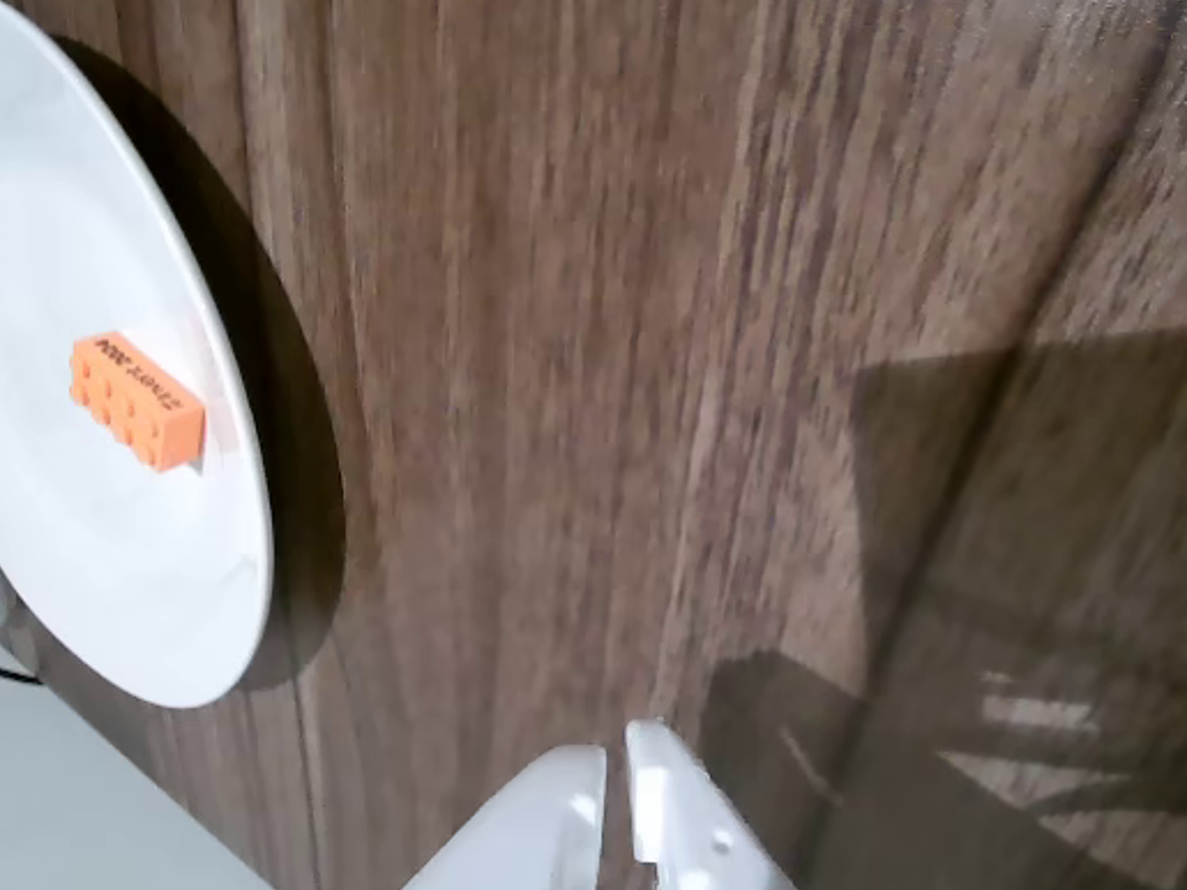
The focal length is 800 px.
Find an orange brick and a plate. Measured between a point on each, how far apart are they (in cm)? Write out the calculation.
Orange brick: pixel (153, 416), depth ≈ 19.0 cm
Plate: pixel (19, 234), depth ≈ 22.4 cm
Offset in the image plane ≈ 7.4 cm
Depth offset = 22.4 − 19.0 = 3.4 cm
Distance = √(offset in the image plane² + depth offset²) = √(7.4² + 3.4²) = 8.1 cm
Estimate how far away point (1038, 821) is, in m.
0.110
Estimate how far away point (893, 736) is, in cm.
11.9
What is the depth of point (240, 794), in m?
0.277
